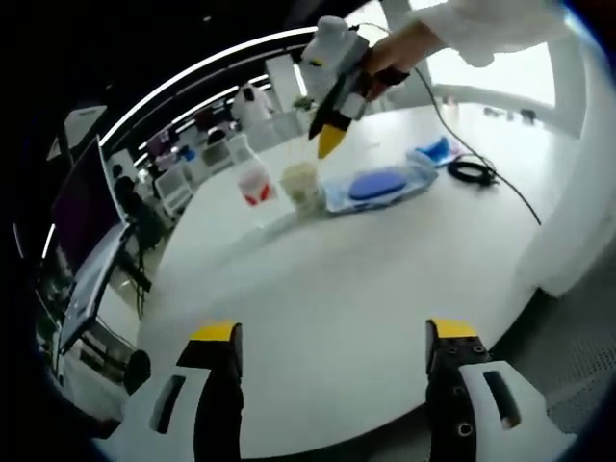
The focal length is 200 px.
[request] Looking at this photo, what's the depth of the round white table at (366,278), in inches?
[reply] 9.2 in.
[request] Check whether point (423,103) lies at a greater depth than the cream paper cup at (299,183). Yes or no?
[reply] Yes.
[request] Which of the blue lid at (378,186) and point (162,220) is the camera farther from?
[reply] Point (162,220).
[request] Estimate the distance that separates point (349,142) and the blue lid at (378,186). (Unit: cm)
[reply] 40.1 cm.
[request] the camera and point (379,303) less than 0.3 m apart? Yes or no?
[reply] Yes.
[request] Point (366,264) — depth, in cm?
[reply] 25.1 cm.
